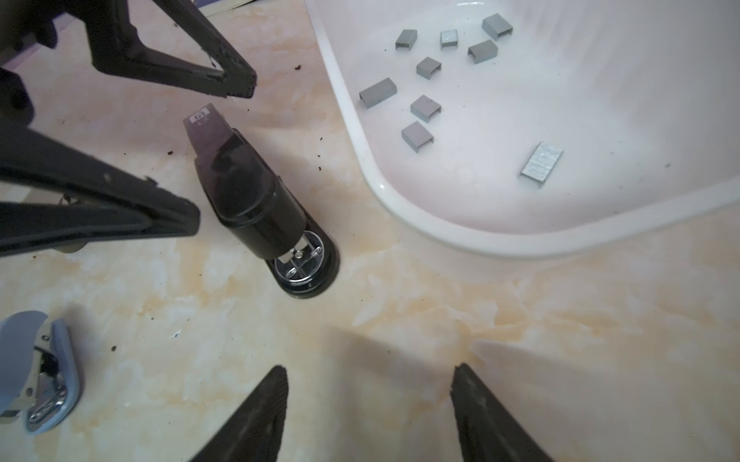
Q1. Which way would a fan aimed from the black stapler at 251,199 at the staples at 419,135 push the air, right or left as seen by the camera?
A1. right

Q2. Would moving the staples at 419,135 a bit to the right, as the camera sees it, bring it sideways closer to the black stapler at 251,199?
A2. no

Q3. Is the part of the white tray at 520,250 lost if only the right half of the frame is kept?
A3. no

